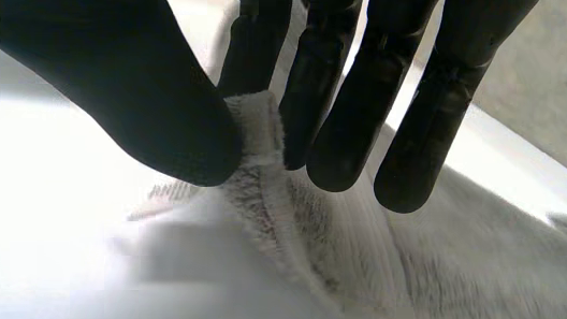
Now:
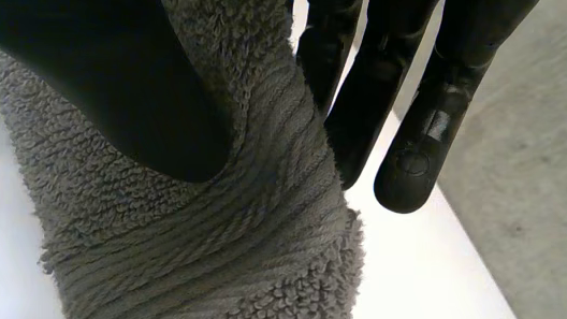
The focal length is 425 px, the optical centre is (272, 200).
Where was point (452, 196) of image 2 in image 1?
out of view
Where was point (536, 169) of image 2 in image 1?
out of view
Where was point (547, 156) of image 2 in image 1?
out of view
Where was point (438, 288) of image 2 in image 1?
out of view
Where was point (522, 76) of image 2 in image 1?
out of view
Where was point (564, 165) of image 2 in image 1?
out of view
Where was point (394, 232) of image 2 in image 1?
out of view
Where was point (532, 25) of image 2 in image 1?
out of view
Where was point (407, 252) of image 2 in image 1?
out of view
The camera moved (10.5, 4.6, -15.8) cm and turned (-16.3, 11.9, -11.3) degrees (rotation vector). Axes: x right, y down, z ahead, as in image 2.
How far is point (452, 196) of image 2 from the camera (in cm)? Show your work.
Match in image 1: out of view, so can't triangulate
Depth by eye ≈ 76.6 cm
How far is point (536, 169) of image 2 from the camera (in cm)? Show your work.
Match in image 1: out of view, so can't triangulate
Depth by eye ≈ 67.0 cm
